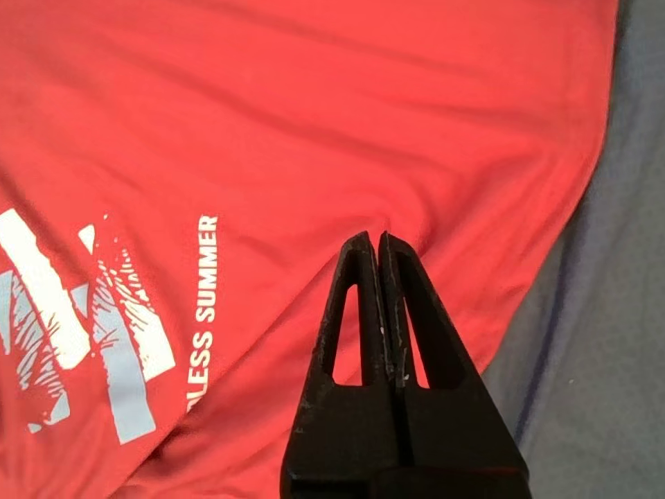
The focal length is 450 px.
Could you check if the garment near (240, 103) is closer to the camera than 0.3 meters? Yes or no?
yes
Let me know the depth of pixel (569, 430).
25.7 centimeters
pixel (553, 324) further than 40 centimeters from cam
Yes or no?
no
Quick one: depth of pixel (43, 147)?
23.2 centimeters
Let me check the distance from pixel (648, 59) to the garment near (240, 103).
22.4 centimeters
